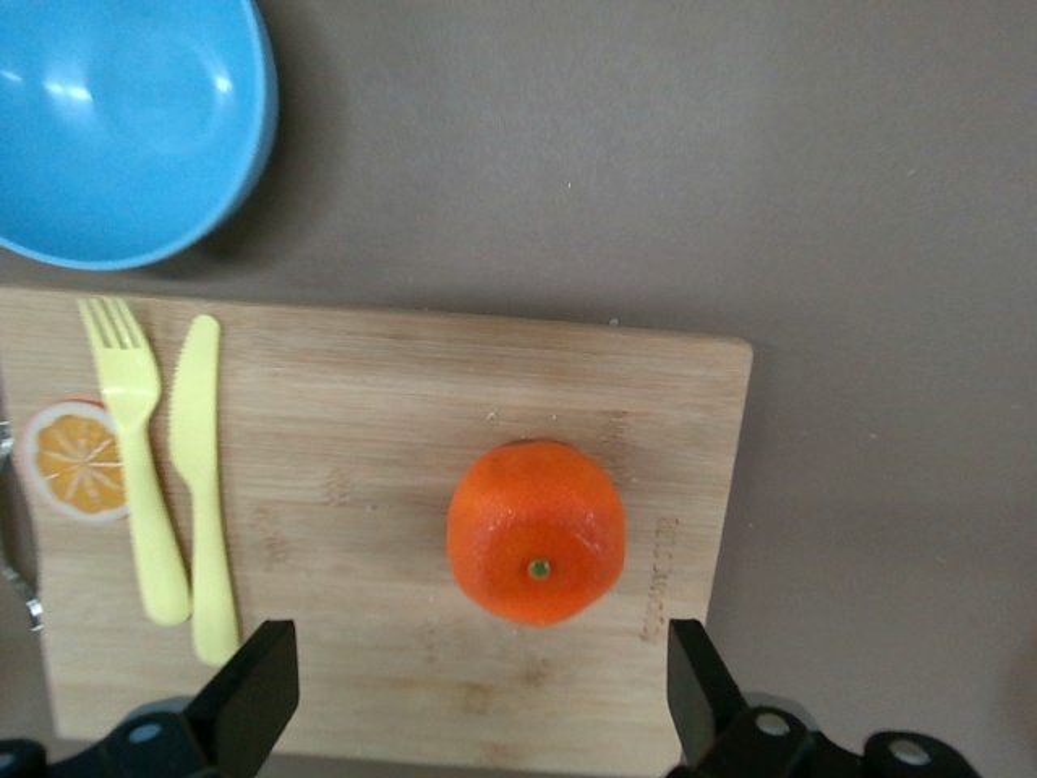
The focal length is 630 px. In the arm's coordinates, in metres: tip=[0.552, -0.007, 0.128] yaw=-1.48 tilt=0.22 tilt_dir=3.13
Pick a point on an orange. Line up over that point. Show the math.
Orange: at (538, 532)
Spot straight below the gripper: (500, 504)
Error right in the picture ≈ 0.014 m
Error up in the picture ≈ -0.009 m
Picture right, in the arm's axes = (cos(yaw), sin(yaw)) = (cos(-1.48), sin(-1.48)) = (0.091, -0.996)
Picture up, in the arm's axes = (-sin(yaw), cos(yaw)) = (0.996, 0.091)
Move = error right × picture right + error up × picture up = 0.014 × (0.091, -0.996) + (-0.009) × (0.996, 0.091) = (-0.008, -0.015) m
New position = tip + move = (0.552, -0.007) + (-0.008, -0.015) = (0.544, -0.022) m
Distance to move = √((-0.008)² + (-0.015)²) = 0.017 m
Lined up to begin with (within 0.02 m)? 0.017 < 0.02, so yes
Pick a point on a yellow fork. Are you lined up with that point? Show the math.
Yellow fork: at (143, 491)
Spot straight below the gripper: (500, 504)
Error right in the picture ≈ -0.165 m
Error up in the picture ≈ -0.014 m (measured parallel to the ground, though from here the point appears above the landing spot)
Picture right, in the arm's axes = (cos(yaw), sin(yaw)) = (cos(-1.48), sin(-1.48)) = (0.091, -0.996)
Picture up, in the arm's axes = (-sin(yaw), cos(yaw)) = (0.996, 0.091)
Move = error right × picture right + error up × picture up = -0.165 × (0.091, -0.996) + (-0.014) × (0.996, 0.091) = (-0.029, 0.163) m
New position = tip + move = (0.552, -0.007) + (-0.029, 0.163) = (0.523, 0.156) m
Distance to move = √((-0.029)² + 0.163²) = 0.166 m
Lined up (within 0.02 m)? 0.166 ≥ 0.02, so no
